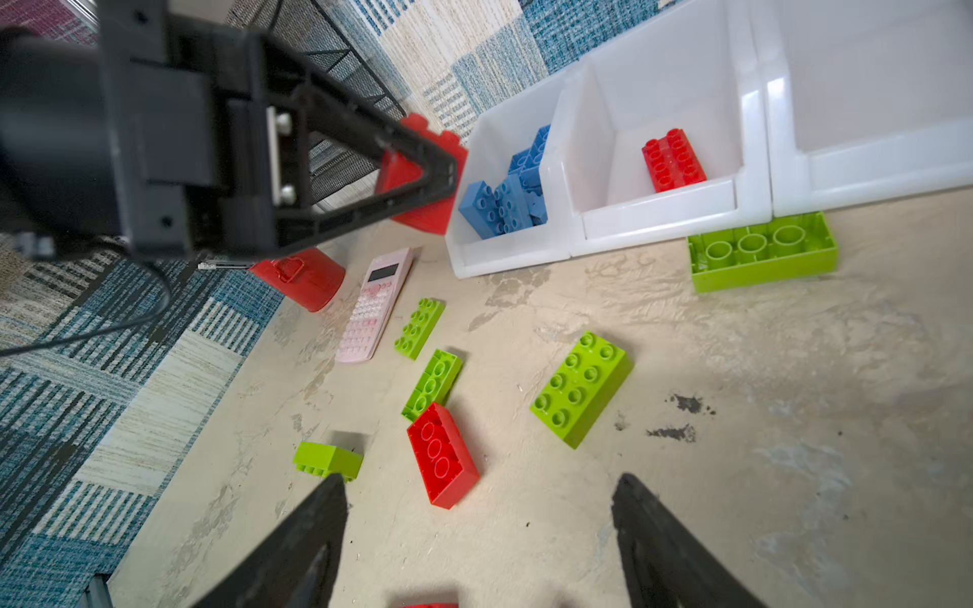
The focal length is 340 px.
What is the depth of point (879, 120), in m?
0.21
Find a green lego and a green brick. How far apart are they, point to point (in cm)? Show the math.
Green lego: pixel (782, 250), depth ≈ 18.7 cm
Green brick: pixel (417, 330), depth ≈ 35.7 cm
Offset across the image ≈ 23.8 cm
Depth offset = 35.7 - 18.7 = 17.0 cm
Straight-line distance = √(offset across the image² + depth offset²) = √(23.8² + 17.0²) = 29.2 cm
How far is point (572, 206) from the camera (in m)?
0.25
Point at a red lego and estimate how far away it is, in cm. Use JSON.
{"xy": [674, 165], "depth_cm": 26.1}
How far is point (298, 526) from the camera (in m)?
0.07
